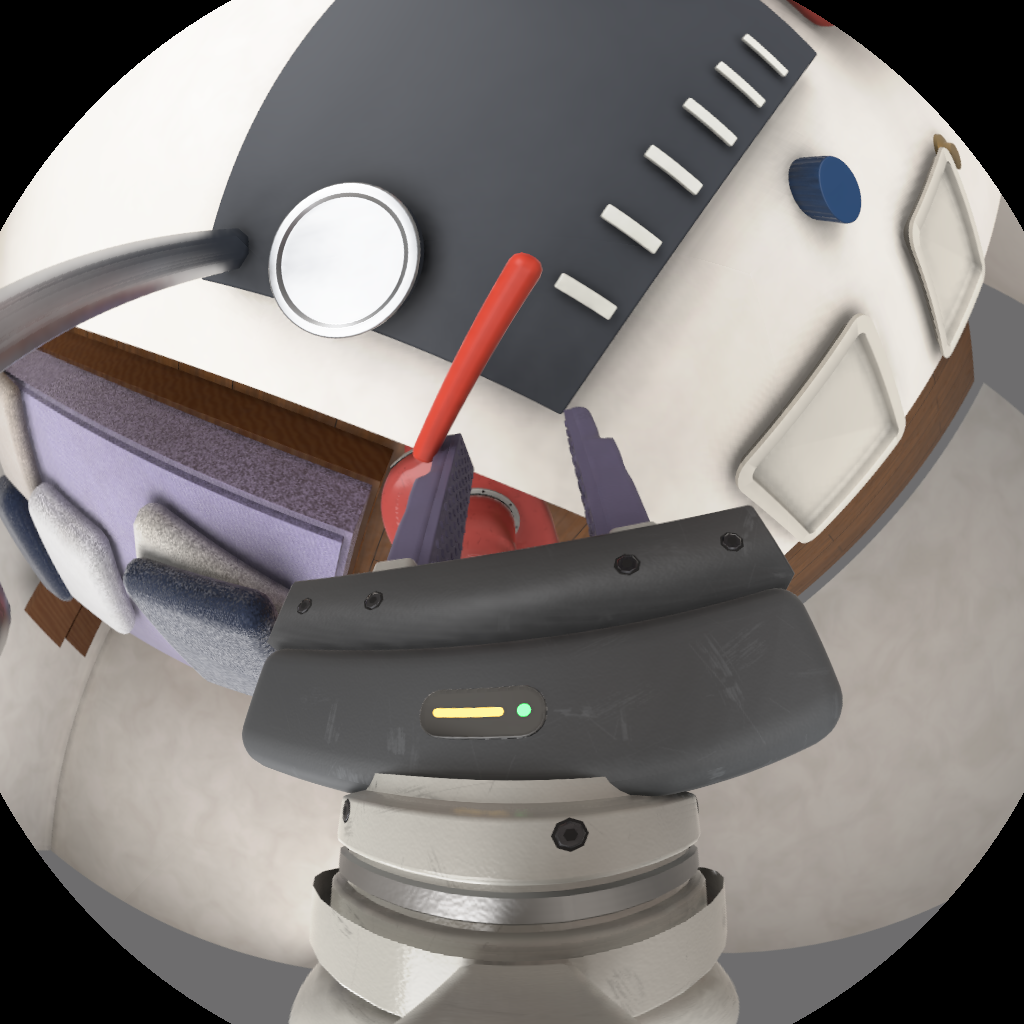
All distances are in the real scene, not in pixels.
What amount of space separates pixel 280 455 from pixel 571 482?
0.93 metres

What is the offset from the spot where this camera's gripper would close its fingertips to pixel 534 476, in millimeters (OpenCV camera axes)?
(13, 7, 86)

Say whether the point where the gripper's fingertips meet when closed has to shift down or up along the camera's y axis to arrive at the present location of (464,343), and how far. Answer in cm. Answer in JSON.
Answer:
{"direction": "up", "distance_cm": 2.1}

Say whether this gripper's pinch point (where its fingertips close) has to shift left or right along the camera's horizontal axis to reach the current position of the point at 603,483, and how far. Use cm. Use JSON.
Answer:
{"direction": "right", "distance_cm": 2.4}

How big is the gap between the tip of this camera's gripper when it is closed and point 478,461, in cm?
8.0

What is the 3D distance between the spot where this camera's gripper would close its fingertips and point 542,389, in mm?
39

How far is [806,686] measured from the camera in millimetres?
33

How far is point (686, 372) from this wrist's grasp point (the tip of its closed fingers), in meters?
0.12

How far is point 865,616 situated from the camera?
153.5cm

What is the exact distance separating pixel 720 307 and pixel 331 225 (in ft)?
0.68

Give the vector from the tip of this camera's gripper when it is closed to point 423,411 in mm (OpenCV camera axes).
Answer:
(-55, -29, 51)

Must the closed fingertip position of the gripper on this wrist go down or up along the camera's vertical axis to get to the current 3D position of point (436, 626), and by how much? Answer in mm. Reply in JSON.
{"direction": "down", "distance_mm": 51}

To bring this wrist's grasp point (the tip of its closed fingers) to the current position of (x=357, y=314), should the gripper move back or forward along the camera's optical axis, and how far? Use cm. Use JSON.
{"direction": "back", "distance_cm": 2.3}

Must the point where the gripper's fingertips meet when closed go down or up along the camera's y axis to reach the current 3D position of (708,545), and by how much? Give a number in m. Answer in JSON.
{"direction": "down", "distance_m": 0.037}

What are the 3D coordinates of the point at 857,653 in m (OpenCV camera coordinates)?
(2.469, 1.011, 1.493)

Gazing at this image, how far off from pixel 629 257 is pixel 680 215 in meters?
0.04

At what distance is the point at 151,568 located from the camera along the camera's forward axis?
0.57m

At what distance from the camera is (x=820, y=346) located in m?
0.17

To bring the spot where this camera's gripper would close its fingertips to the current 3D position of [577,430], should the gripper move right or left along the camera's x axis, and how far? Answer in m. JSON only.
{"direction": "right", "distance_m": 0.022}

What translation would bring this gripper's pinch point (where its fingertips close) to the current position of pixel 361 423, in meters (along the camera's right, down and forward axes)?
(-0.096, -0.024, 0.052)
